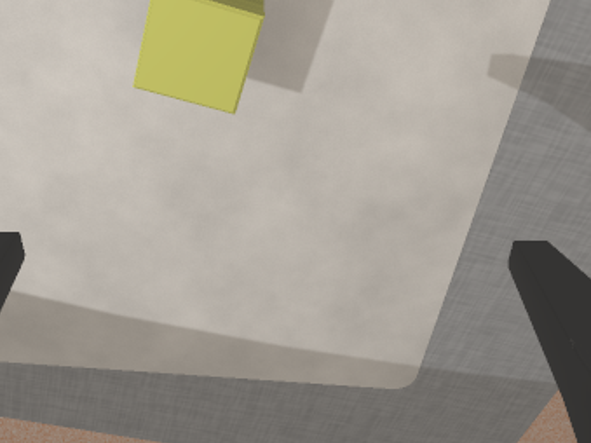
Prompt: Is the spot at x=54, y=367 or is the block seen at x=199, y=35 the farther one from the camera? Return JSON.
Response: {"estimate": "spot at x=54, y=367"}

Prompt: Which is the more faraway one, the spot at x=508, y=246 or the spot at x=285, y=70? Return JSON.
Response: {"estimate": "spot at x=508, y=246"}

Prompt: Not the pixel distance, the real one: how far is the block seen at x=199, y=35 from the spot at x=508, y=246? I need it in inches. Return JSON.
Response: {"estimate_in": 8.9}

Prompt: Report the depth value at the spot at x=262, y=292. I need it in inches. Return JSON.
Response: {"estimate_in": 16.1}

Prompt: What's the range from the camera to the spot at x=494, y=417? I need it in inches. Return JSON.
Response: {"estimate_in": 19.3}

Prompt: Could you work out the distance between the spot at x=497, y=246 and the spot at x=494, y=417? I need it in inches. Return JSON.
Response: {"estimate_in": 6.2}

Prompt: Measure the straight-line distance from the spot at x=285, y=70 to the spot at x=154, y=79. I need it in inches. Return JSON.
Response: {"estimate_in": 2.9}

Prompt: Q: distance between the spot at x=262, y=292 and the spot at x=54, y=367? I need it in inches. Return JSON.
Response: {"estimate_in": 6.0}

